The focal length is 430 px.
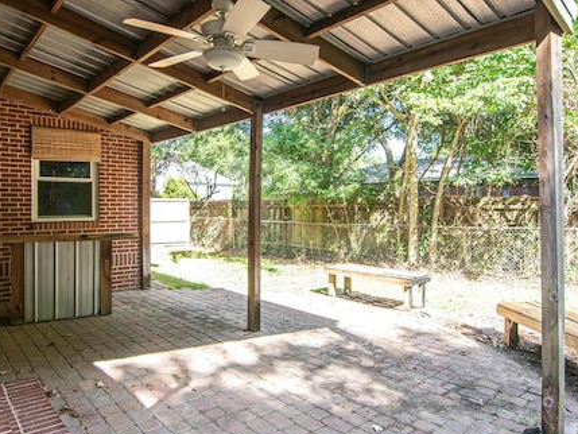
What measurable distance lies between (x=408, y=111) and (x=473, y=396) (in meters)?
6.45

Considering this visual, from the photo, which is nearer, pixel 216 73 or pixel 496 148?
pixel 216 73

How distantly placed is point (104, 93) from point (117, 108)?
3.33ft

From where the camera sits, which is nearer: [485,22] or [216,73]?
[485,22]

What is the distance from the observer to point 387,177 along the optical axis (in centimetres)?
1087

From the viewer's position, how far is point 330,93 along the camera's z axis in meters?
4.32

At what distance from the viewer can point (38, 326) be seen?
5023 mm

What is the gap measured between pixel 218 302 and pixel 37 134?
146 inches

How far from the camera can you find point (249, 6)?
2437mm

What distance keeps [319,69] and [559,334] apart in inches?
113

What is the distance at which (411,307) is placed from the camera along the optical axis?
6.31 metres

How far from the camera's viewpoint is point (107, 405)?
3.10 metres

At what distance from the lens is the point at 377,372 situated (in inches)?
153

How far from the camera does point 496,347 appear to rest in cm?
475

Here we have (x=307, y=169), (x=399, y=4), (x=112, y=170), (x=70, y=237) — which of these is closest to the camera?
(x=399, y=4)

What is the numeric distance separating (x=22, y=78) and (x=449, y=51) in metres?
5.17

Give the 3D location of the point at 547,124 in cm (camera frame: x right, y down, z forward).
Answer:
(159, -57, 274)

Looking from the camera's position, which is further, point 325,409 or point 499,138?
point 499,138

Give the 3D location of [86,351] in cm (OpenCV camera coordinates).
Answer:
(-200, 132, 422)

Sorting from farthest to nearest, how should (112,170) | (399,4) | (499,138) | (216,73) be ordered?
(499,138) → (112,170) → (216,73) → (399,4)

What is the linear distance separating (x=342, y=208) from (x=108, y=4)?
26.0 feet

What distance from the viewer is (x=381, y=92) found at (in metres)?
8.83

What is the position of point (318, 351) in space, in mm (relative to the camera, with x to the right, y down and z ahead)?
(289, 1346, 4424)
